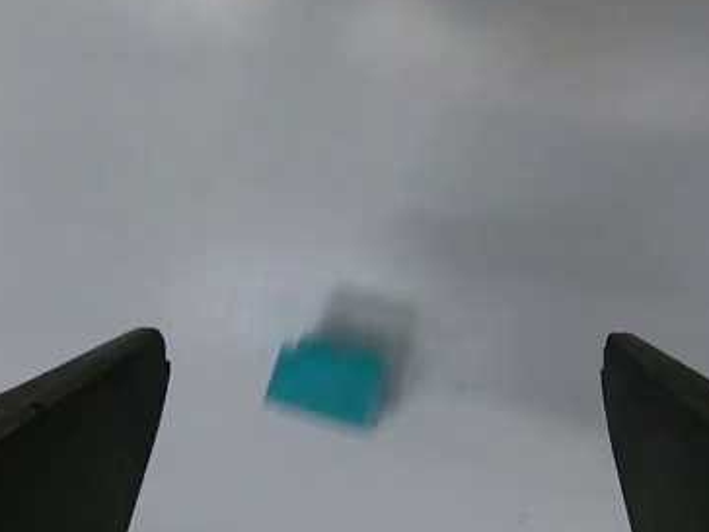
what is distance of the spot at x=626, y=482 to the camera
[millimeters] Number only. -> 130
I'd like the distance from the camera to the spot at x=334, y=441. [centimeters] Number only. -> 27.3
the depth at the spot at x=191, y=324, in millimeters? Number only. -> 273
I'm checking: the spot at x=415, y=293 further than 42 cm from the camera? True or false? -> False
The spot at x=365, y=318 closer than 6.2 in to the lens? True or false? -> False
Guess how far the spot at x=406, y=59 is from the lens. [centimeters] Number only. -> 22.0
